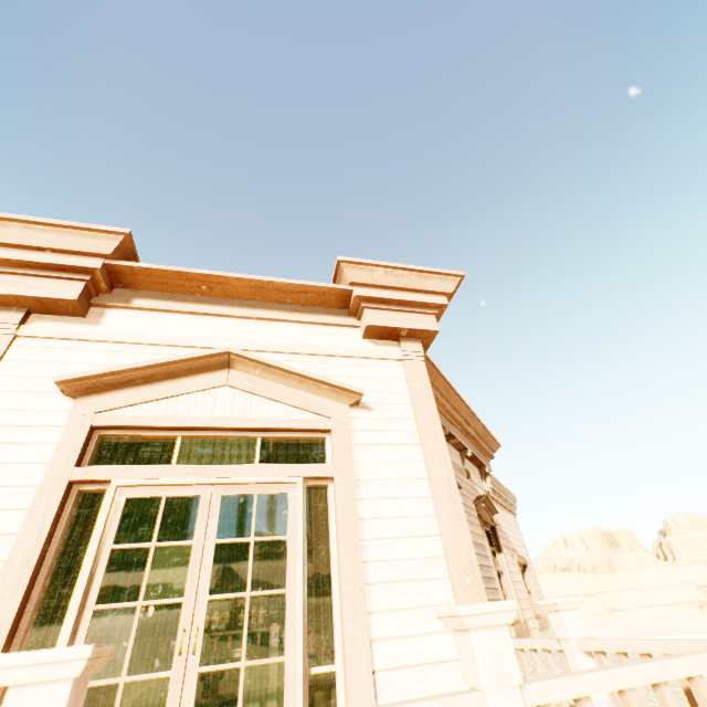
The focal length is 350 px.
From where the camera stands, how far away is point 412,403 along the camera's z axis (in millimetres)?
3820

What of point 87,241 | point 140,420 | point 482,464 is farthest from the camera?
point 482,464

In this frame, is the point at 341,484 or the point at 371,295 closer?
the point at 341,484

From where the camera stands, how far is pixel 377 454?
340 cm

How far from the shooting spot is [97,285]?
12.2 feet

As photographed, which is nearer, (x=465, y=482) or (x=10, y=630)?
(x=10, y=630)

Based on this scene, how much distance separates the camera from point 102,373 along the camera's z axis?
307cm

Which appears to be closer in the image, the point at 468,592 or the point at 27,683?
the point at 27,683

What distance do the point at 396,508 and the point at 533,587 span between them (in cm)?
800

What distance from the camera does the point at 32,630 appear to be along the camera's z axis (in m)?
2.35

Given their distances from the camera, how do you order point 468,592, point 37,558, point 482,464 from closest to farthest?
point 37,558 → point 468,592 → point 482,464

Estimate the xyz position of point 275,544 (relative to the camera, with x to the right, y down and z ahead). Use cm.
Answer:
(-212, 519, 962)

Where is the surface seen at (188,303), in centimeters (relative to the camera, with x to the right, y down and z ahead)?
(-186, -56, 397)

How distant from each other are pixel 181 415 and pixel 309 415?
1158mm

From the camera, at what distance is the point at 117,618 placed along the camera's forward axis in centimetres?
598

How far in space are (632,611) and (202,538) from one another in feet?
333

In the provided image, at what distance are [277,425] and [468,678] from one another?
260 cm

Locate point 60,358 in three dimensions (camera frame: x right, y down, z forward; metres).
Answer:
(-2.73, 0.05, 3.29)

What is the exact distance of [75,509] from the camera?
8.92 feet

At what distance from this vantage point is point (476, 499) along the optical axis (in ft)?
23.0

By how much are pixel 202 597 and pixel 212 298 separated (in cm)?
290

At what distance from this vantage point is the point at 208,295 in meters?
4.08

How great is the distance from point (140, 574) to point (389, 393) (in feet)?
39.3
